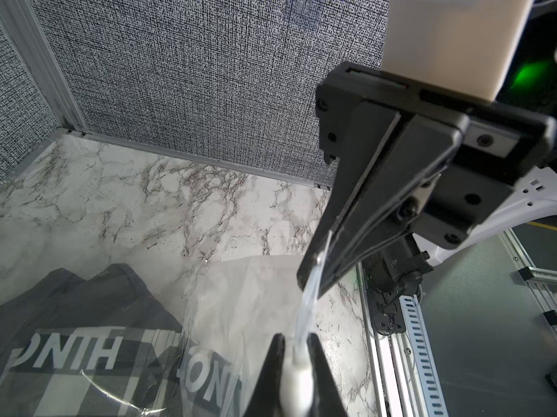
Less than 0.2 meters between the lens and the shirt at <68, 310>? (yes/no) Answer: No
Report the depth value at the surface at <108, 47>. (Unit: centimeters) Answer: That's 48.8 centimeters.
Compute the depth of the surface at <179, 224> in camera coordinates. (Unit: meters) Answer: The depth is 0.469 meters.
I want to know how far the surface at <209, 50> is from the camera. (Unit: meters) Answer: Depth: 0.476 meters.
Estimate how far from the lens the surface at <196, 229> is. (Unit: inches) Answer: I'd say 18.6 inches.
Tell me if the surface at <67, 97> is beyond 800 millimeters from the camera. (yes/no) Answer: No
